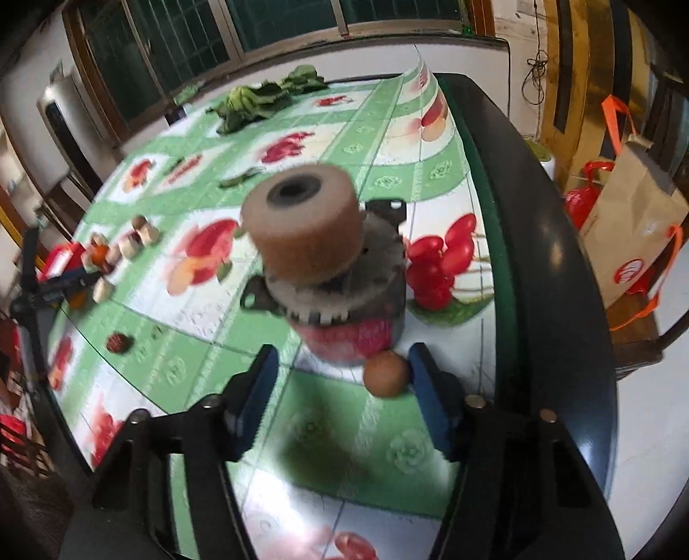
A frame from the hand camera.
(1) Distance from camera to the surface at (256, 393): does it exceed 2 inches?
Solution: Yes
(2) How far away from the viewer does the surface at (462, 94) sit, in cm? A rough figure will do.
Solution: 32 centimetres
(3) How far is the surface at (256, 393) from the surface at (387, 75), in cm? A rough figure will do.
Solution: 67 centimetres
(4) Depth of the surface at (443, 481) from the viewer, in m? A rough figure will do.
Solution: 0.08 metres
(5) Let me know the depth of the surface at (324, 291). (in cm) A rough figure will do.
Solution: 9 centimetres
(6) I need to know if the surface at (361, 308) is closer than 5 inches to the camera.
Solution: Yes
